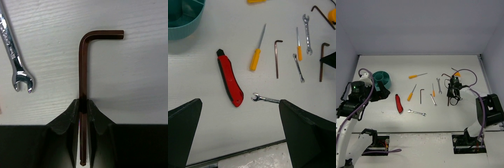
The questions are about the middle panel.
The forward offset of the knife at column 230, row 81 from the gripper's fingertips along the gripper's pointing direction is 15 centimetres.
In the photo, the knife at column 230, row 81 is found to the left of the gripper.
